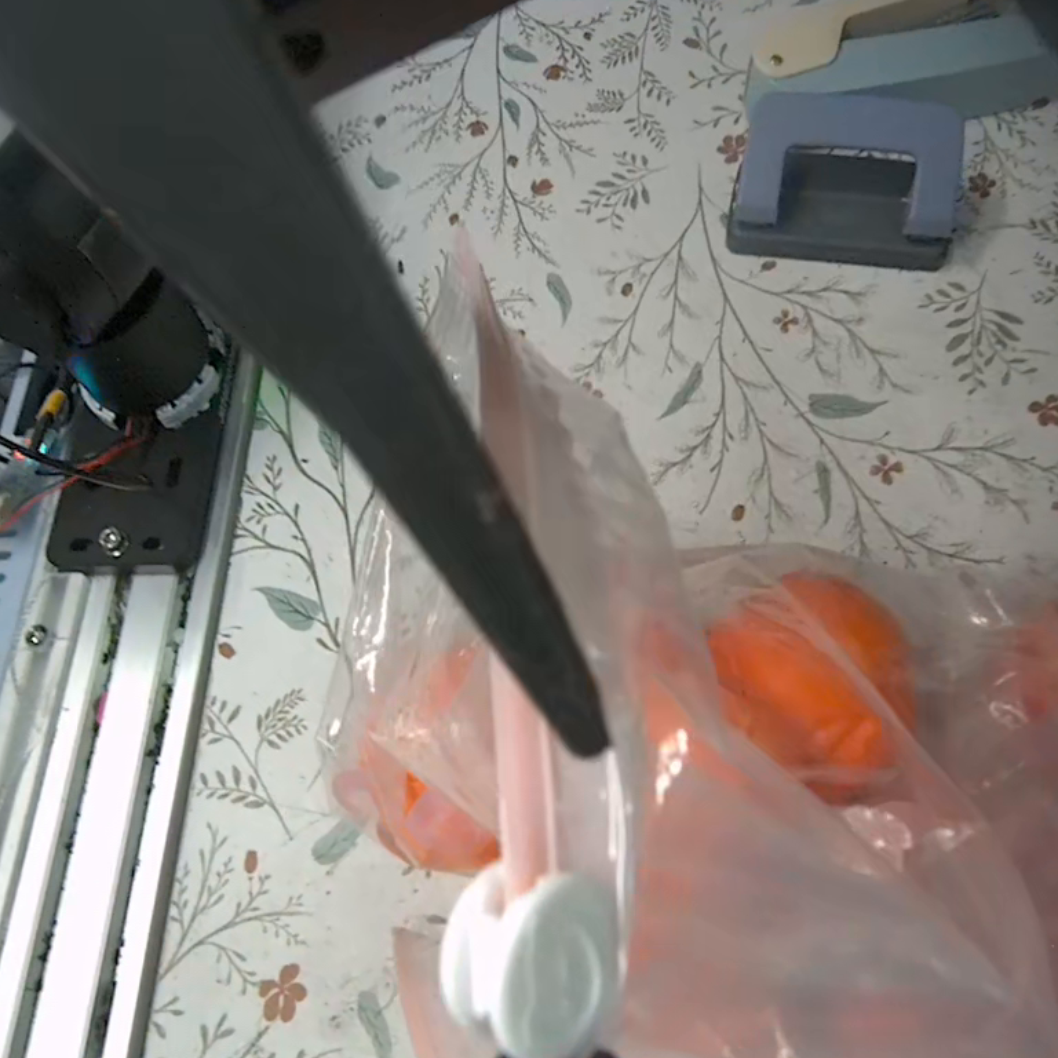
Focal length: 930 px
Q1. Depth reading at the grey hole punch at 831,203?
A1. Approx. 45.9 centimetres

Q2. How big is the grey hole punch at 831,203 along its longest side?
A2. Approx. 10.1 centimetres

